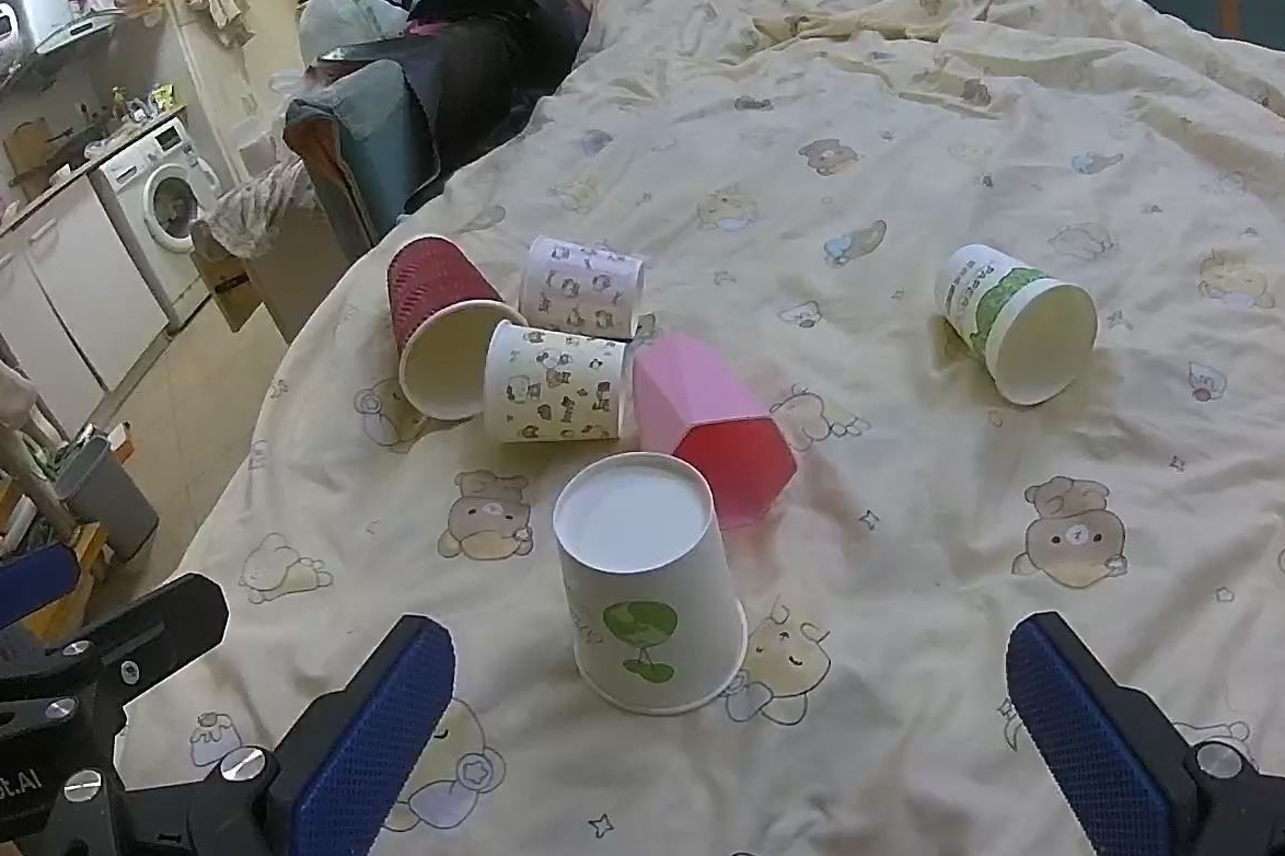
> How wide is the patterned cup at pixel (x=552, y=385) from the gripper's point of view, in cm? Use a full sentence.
The patterned cup at pixel (x=552, y=385) measures 7.5 cm across.
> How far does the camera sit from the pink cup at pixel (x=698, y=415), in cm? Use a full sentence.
Relative to the camera, the pink cup at pixel (x=698, y=415) sits at a depth of 28.7 cm.
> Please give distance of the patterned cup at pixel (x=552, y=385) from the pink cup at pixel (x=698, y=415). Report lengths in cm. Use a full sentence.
Taking depth into account, the patterned cup at pixel (x=552, y=385) and the pink cup at pixel (x=698, y=415) are 9.6 cm apart.
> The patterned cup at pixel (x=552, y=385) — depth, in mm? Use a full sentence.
In camera coordinates, the patterned cup at pixel (x=552, y=385) has a depth of 339 mm.
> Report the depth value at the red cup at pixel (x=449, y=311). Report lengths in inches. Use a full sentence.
From the viewpoint of this photo, the red cup at pixel (x=449, y=311) is 14.2 in away.
